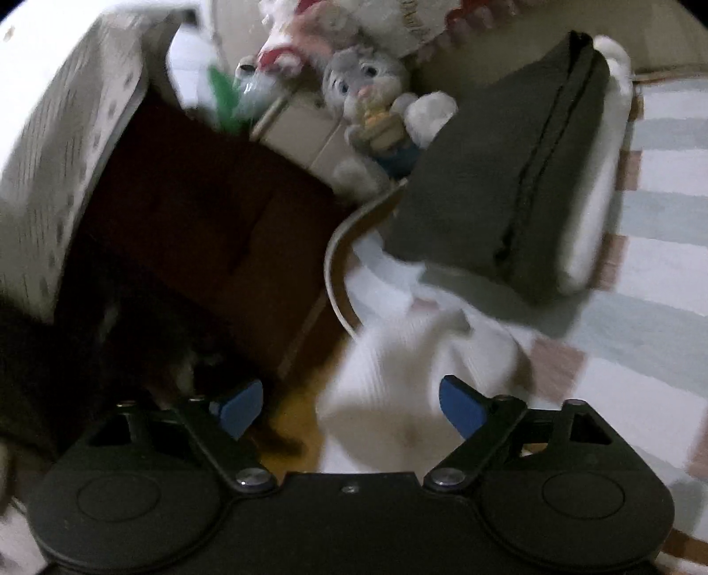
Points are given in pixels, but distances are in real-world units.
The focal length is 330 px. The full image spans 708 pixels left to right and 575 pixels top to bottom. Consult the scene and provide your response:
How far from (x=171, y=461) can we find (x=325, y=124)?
0.884m

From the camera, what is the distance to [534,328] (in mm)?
307

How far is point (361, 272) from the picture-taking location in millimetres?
601

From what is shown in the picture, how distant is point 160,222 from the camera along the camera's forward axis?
49.4 cm

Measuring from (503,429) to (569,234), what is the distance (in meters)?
0.262

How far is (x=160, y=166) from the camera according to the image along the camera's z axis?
1.523ft

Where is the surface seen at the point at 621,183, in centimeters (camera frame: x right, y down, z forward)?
(31.4, -14.2, 26.5)

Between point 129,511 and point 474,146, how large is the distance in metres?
0.416

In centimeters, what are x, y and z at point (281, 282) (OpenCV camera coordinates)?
(-14.2, -4.6, 65.7)

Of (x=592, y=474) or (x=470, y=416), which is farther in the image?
(x=470, y=416)

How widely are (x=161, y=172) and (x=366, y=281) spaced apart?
0.421 metres

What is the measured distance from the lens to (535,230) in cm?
24.2

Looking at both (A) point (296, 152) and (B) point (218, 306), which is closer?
(B) point (218, 306)

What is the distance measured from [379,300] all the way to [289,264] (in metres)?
0.217

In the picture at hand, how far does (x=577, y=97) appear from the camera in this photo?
0.756ft

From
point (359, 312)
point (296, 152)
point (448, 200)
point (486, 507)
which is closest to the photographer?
point (486, 507)

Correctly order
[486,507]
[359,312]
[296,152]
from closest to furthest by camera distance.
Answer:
[486,507], [359,312], [296,152]

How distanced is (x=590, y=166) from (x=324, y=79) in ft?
2.156

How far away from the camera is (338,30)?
1.849 feet

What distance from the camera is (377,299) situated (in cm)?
55.6

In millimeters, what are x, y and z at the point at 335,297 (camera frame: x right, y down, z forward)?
(-28, -14, 581)

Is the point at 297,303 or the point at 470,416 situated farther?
the point at 297,303

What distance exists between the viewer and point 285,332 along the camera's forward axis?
2.213 ft
